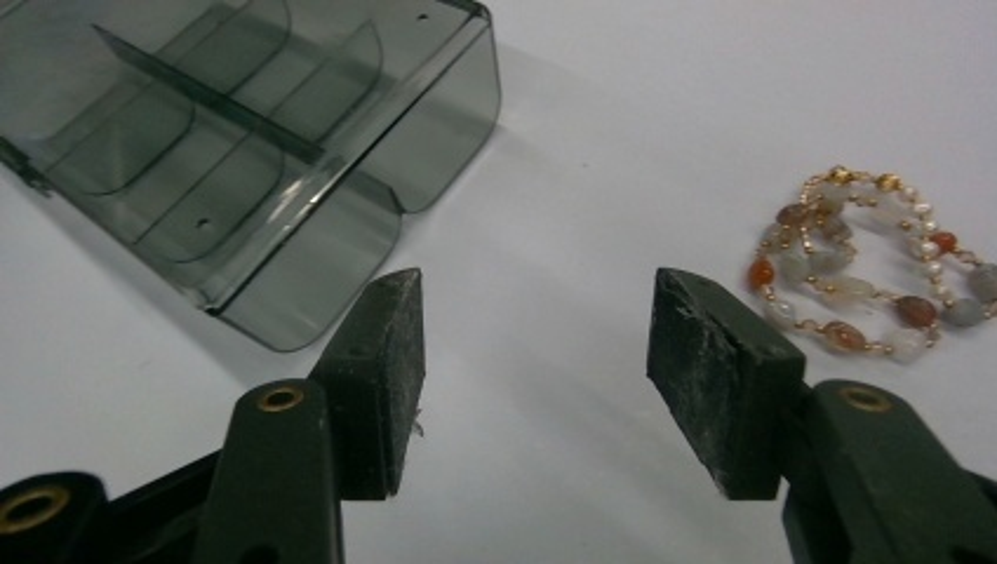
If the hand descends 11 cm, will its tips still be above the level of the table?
No
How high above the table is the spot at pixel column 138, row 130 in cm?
~1.8 cm
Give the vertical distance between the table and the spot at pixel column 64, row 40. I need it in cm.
~3.1 cm
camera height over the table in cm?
~15.0 cm
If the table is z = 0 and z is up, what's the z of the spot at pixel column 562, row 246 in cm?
~0.0 cm
